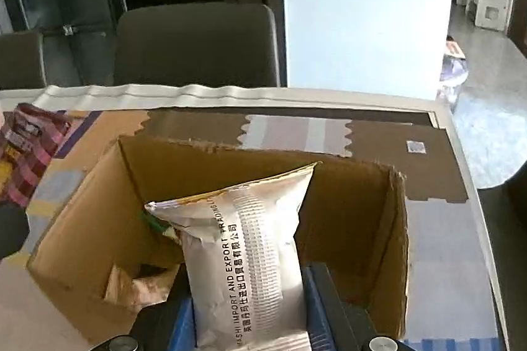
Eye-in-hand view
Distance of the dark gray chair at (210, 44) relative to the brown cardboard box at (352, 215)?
about 57.7 centimetres
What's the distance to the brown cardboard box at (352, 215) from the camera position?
about 30.4 centimetres
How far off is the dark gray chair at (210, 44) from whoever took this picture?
about 76.6 centimetres
